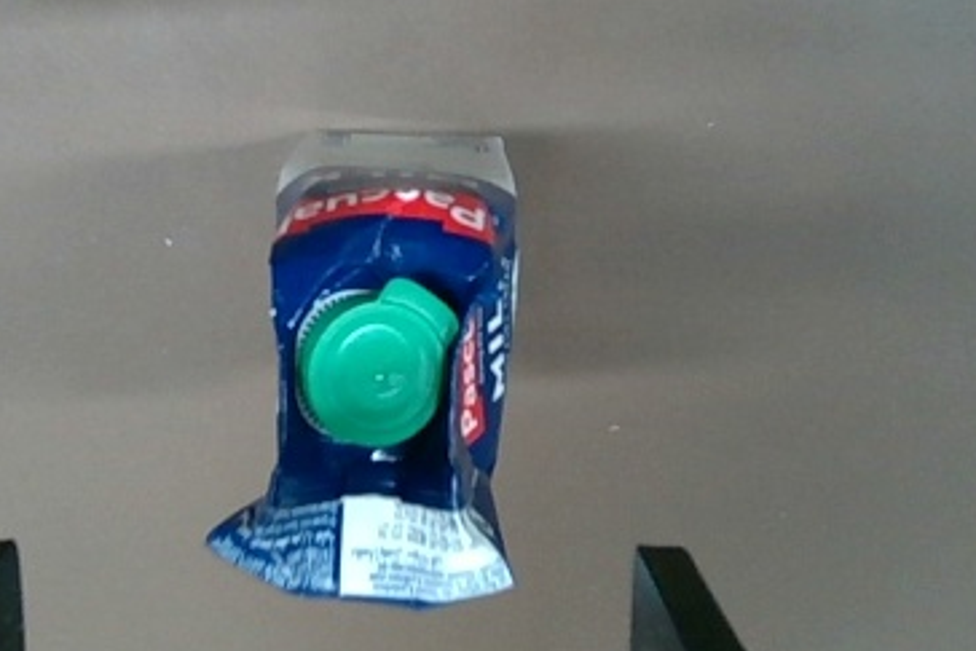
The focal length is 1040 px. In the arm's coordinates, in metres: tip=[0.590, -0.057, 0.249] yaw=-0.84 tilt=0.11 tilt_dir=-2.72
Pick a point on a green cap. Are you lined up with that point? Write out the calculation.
Green cap: at (374, 352)
Going straight down, the gripper lands at: (351, 461)
Gap right in the image ≈ 0.005 m
Gap up in the image ≈ 0.024 m
Image right, in the arm's axes = (cos(yaw), sin(yaw)) = (cos(-0.84), sin(-0.84)) = (0.667, -0.745)
Image up, in the arm's axes = (-sin(yaw), cos(yaw)) = (0.745, 0.667)
Move = gap right × image right + gap up × image up = 0.005 × (0.667, -0.745) + 0.024 × (0.745, 0.667) = (0.021, 0.012) m
Goal = tip + move = (0.590, -0.057) + (0.021, 0.012) = (0.611, -0.045) m
Distance to move = √(0.021² + 0.012²) = 0.024 m
Lined up (within 0.02 m)? 0.024 ≥ 0.02, so no
